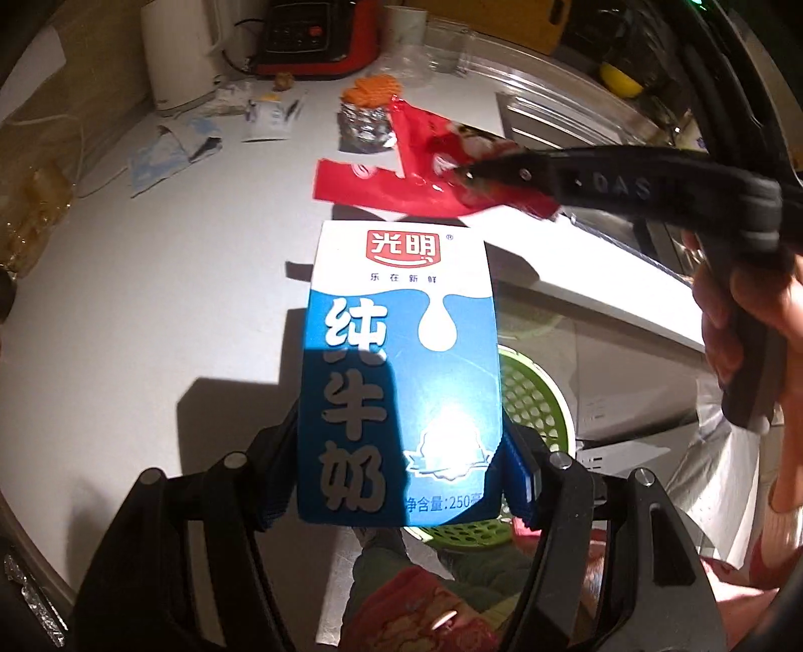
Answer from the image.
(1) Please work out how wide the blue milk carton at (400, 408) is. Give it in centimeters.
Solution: 6.2 centimeters
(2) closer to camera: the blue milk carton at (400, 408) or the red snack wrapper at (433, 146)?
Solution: The blue milk carton
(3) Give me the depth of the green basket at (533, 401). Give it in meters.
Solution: 0.407 meters
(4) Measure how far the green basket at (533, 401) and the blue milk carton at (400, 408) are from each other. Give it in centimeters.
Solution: 38.4 centimeters
